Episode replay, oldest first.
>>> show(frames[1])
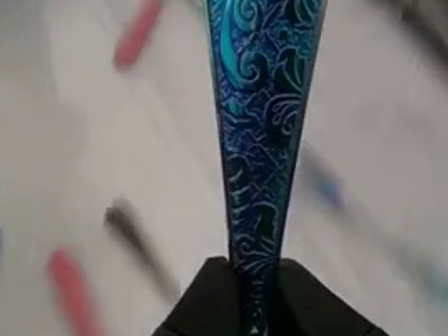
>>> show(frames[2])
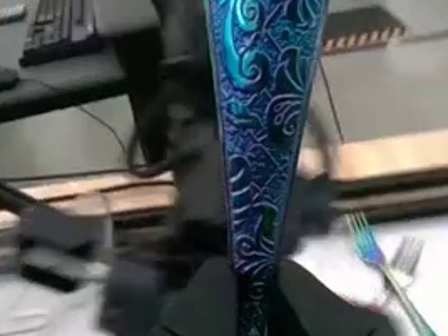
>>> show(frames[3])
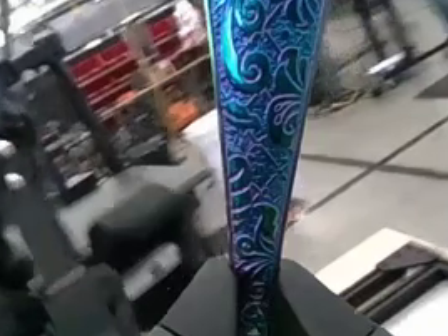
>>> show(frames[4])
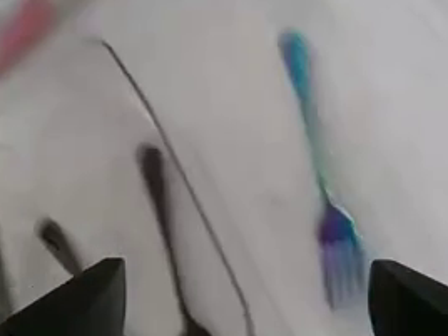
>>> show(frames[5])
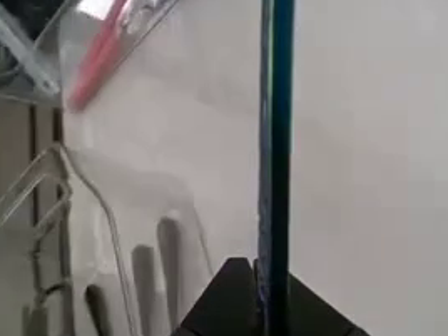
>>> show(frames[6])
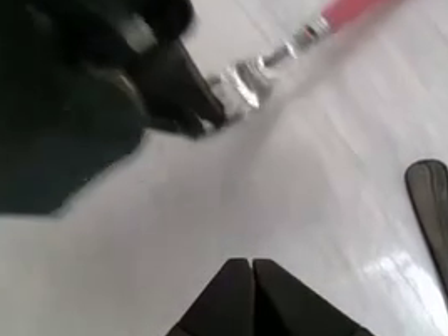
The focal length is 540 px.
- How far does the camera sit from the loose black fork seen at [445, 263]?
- 23.6 centimetres
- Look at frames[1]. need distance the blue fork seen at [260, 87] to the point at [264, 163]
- 1.2 centimetres
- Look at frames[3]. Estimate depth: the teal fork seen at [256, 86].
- 8.6 centimetres
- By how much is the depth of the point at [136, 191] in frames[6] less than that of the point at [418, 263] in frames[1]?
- 12.3 centimetres
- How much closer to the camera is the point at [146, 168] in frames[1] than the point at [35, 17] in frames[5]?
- 18.3 centimetres
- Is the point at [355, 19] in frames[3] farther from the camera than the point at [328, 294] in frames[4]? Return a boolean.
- True
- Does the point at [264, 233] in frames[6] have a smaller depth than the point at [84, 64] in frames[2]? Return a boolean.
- True
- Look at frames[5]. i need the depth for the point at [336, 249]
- 30.3 centimetres
